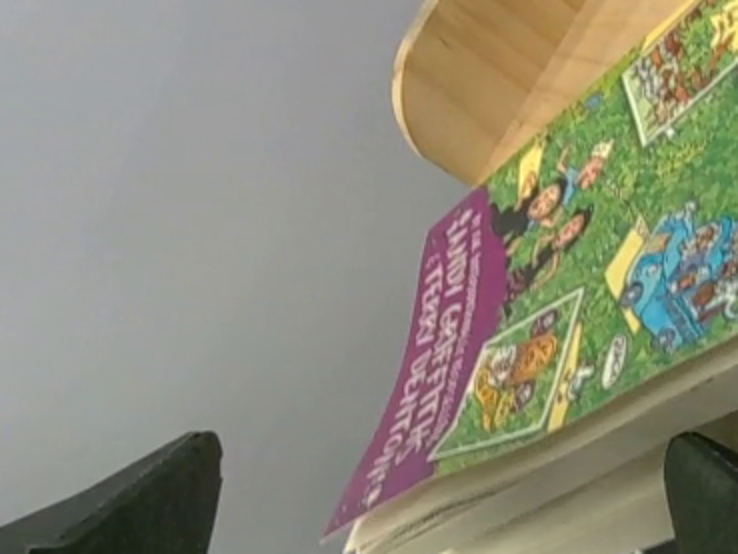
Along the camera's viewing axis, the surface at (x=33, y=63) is 61.8 cm out.
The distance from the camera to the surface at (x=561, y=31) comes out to 30.6 cm.
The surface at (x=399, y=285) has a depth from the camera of 74.6 cm.
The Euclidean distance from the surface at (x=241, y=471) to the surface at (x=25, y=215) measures 31.0 cm.
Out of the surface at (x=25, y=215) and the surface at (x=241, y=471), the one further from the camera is the surface at (x=241, y=471).
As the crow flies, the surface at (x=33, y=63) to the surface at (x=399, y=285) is 34.6 cm.
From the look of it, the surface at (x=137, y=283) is 69.7 cm from the camera.
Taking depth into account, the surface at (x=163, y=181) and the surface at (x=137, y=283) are 9.4 cm apart.
